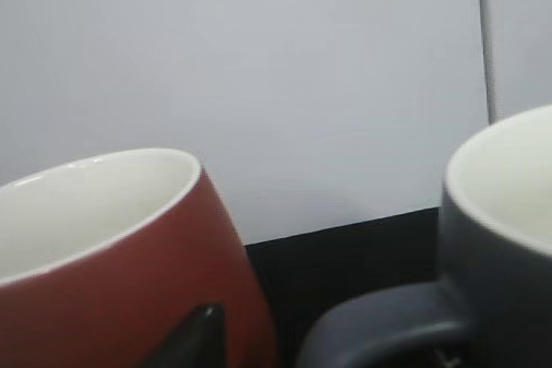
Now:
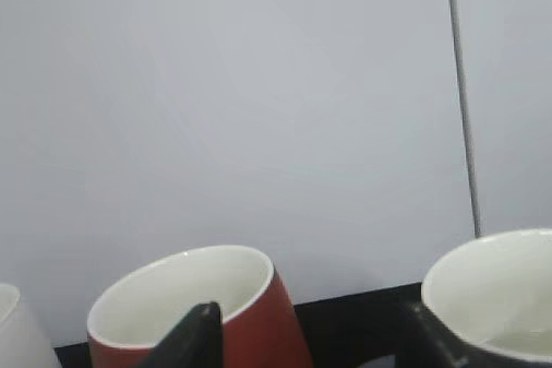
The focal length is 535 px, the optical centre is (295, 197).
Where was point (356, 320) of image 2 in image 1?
[335, 260]
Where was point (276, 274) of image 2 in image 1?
[207, 181]
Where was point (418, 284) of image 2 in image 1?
[415, 215]
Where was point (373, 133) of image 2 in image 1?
[357, 11]
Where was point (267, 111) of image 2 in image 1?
out of view
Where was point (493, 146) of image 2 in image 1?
[516, 28]
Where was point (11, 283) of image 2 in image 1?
out of view
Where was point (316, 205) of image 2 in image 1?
[283, 114]
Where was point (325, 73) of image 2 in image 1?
out of view
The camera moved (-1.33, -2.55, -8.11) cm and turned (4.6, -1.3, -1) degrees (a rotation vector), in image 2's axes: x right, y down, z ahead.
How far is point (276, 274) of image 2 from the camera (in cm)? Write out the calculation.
Same point in image 1: (207, 181)
Lens distortion: small
With the camera's turn undone = (207, 181) rotated by (-4.6, 1.3, 1) degrees = (219, 223)
Disparity in x = 219 − 276 = -57 px
Pixels from centre = 219 − 295 = -76 px
Depth = (focal length × move right − pixels from centre × move ahead) ÷ disparity = (535 × (-1.33) − (-76) × (-8.11)) ÷ (-57) = (-711.55 − 616.36) ÷ (-57) = -1327.91 ÷ (-57) = 23.3 cm
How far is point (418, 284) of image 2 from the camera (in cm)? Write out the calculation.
Same point in image 1: (415, 215)
Lens distortion: small
With the camera's turn undone = (415, 215) rotated by (-4.6, 1.3, 1) degrees = (428, 261)
Disparity in y = 261 − 284 = -23 px
Pixels from centre = 261 − 197 = 64 px
Depth = (focal length × move down − pixels from centre × move ahead) ÷ disparity = (535 × (-2.55) − 64 × (-8.11)) ÷ (-23) = (-1364.25 − (-519.04)) ÷ (-23) = -845.21 ÷ (-23) = 36.7 cm
